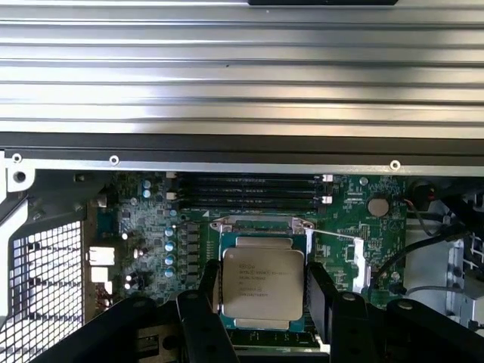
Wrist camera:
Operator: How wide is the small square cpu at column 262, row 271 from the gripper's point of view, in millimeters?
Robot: The real width of the small square cpu at column 262, row 271 is roughly 39 millimeters.
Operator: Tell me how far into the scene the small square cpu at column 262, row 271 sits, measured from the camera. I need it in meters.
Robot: The camera is separated from the small square cpu at column 262, row 271 by 0.144 meters.
